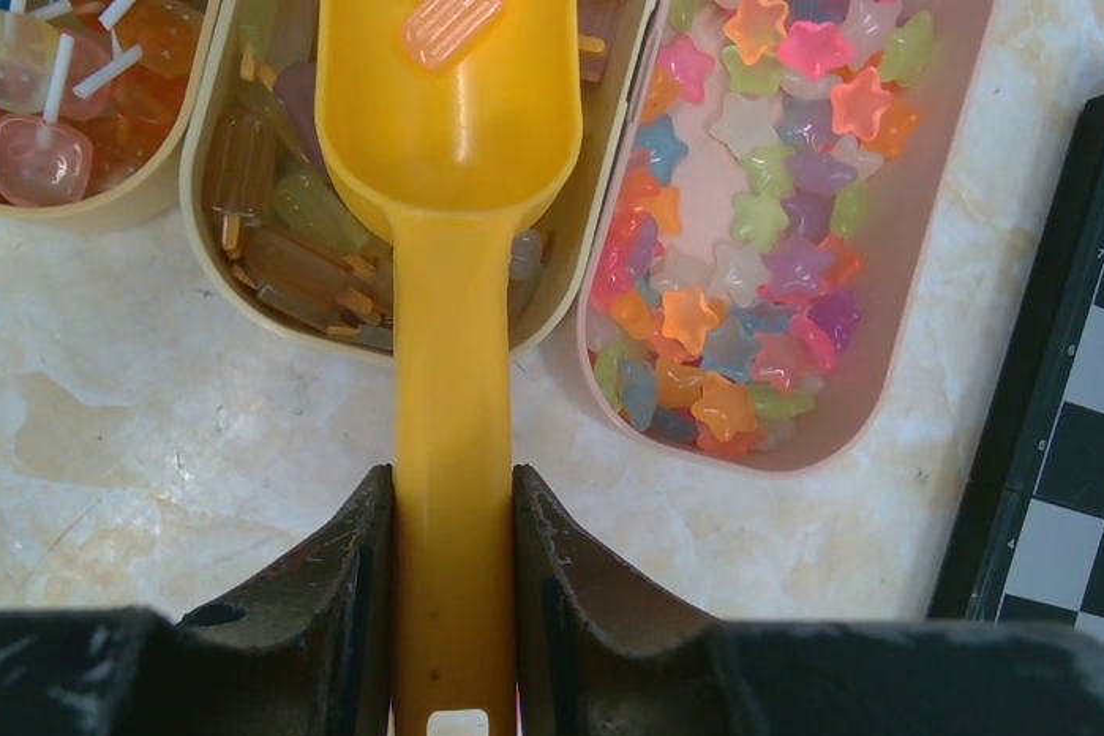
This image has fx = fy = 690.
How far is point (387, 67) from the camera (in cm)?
15.0
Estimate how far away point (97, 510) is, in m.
0.201
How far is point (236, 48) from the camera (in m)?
0.163
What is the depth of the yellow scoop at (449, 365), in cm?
14.1
